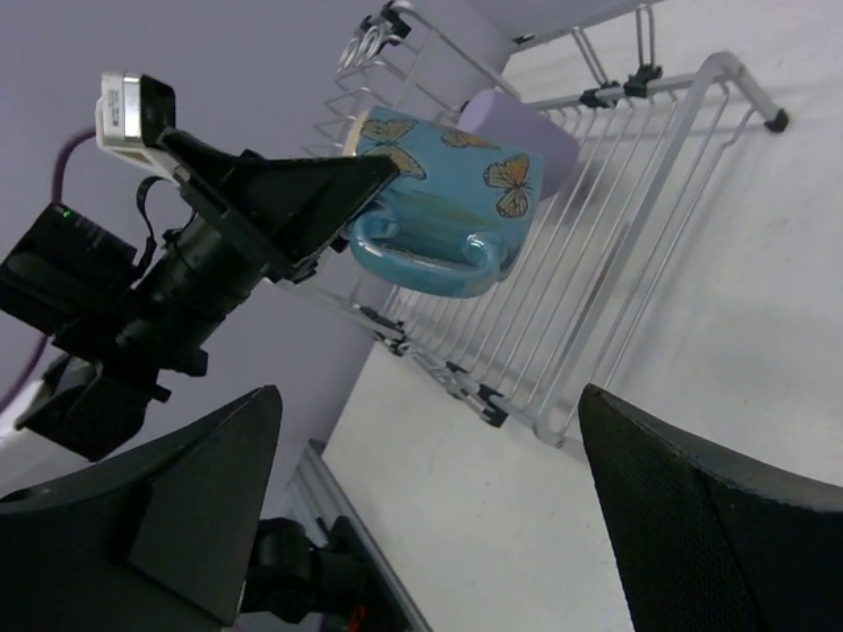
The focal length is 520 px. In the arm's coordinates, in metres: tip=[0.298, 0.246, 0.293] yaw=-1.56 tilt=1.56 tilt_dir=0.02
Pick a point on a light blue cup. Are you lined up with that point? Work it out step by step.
Light blue cup: pixel (443, 233)
Spot straight below the gripper: (815, 552)
Offset right in the picture ≈ -0.051 m
Offset up in the picture ≈ 0.150 m
Picture right, in the arm's axes = (cos(yaw), sin(yaw)) = (cos(-1.56), sin(-1.56)) = (0.011, -1.000)
Picture up, in the arm's axes = (-sin(yaw), cos(yaw)) = (1.000, 0.011)
Move = offset right × picture right + offset up × picture up = -0.051 × (0.011, -1.000) + 0.150 × (1.000, 0.011) = (0.149, 0.053) m
Target = tip + move = (0.298, 0.246) + (0.149, 0.053) = (0.447, 0.299) m
Distance to move = √(0.149² + 0.053²) = 0.158 m
Lined up (within 0.02 m)? 0.158 ≥ 0.02, so no
